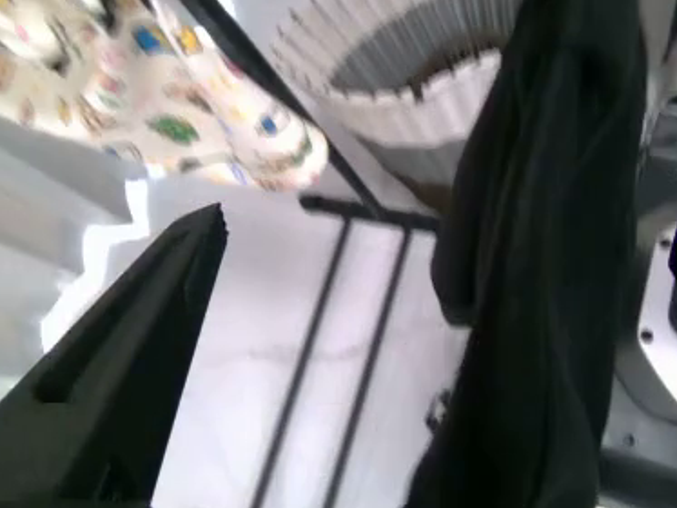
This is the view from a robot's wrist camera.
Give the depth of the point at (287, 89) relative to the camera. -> 86.7 centimeters
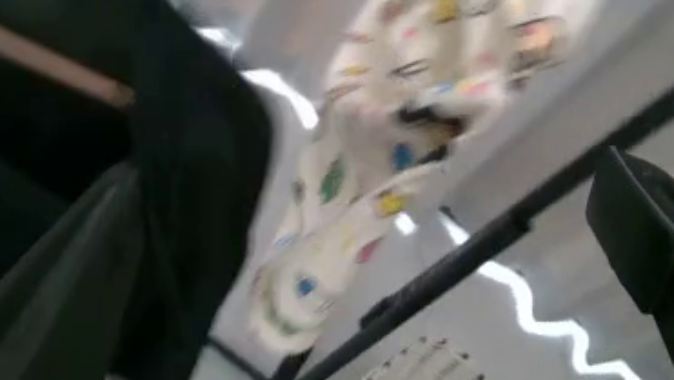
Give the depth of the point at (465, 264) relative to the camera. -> 60.6 centimeters
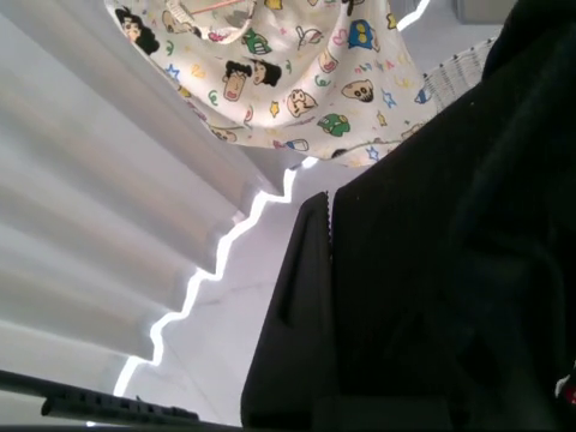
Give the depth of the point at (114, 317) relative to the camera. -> 139.1 centimeters
